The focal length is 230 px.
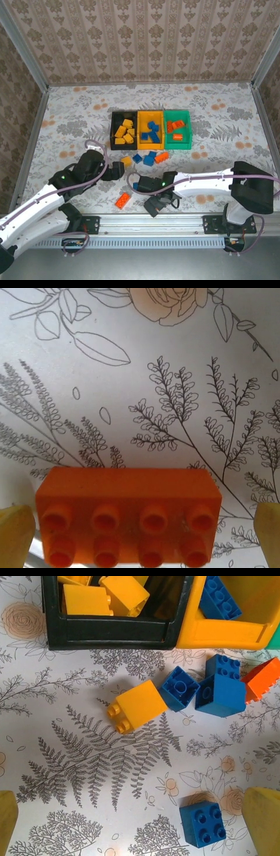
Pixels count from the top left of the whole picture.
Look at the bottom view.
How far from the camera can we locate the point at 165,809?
0.215 m

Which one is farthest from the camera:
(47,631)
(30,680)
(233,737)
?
(233,737)

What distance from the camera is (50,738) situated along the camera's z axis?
0.192 m

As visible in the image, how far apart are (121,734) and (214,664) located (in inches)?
5.17

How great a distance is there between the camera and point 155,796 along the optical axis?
214 mm

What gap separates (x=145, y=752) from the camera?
22.1 cm

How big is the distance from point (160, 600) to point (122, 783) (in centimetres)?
18.0

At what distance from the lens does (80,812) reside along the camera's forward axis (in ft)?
0.614

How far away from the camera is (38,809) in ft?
0.578

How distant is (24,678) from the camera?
19.5 centimetres

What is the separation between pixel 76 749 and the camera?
0.198 metres

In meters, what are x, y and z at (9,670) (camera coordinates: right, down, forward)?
(-0.115, -0.040, 0.192)

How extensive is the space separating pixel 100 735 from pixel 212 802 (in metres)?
0.131

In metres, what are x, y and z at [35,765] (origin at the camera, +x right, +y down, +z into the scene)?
(-0.087, 0.041, 0.183)

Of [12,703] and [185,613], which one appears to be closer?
[12,703]

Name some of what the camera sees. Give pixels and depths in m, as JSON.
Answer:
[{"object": "yellow lego", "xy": [135, 707], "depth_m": 0.193}, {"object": "yellow bin", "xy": [228, 634], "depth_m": 0.242}, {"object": "black bin", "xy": [111, 634], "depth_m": 0.193}]

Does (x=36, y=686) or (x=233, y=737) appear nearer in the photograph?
(x=36, y=686)

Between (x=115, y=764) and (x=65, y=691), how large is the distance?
0.266 feet
